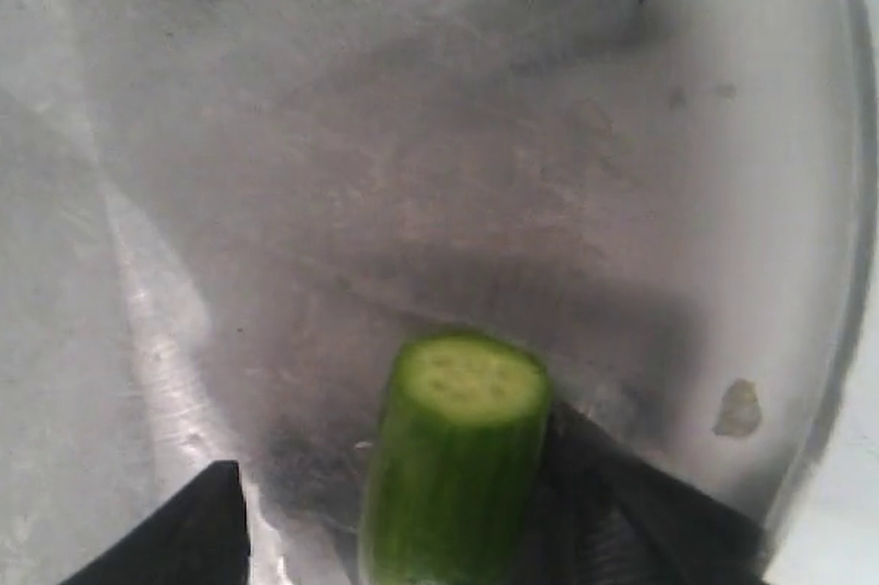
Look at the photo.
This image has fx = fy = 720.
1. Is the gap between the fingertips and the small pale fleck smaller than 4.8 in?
Yes
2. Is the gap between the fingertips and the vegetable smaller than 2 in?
Yes
